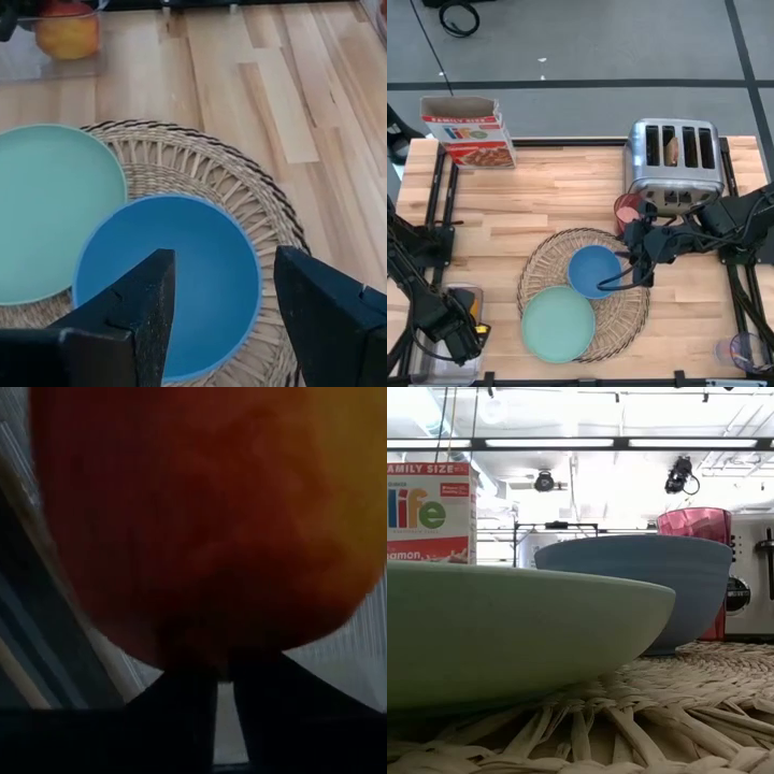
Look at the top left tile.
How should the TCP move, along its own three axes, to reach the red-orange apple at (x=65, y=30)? Left by 0.176 m, up by 0.098 m, forward by 0.390 m
